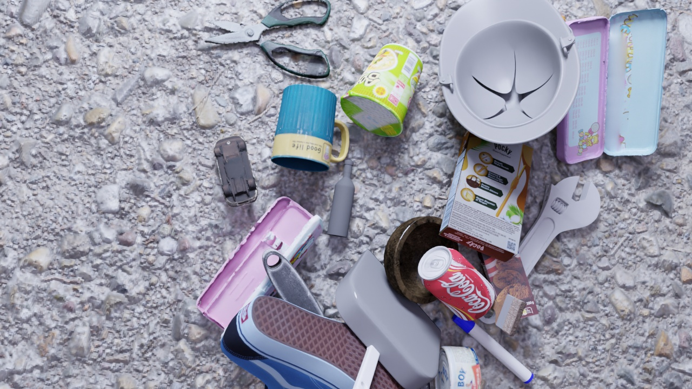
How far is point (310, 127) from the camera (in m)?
0.671
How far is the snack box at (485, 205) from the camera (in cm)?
71.2
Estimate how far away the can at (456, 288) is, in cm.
66.5
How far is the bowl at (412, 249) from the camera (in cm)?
70.4
